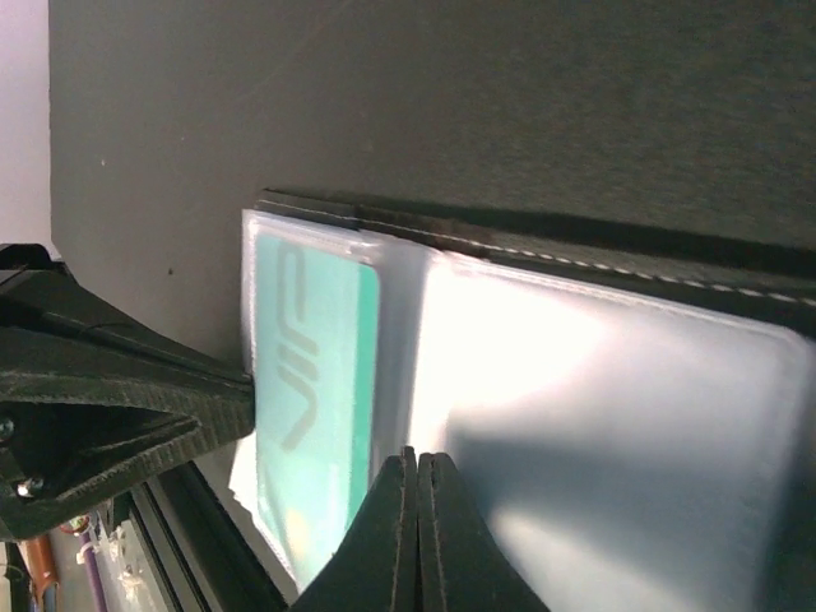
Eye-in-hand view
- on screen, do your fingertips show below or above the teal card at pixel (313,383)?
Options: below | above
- below
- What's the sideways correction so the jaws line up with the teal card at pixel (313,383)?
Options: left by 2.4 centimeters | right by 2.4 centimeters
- left by 2.4 centimeters
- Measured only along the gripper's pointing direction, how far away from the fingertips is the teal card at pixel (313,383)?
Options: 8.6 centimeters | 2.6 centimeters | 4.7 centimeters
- 2.6 centimeters
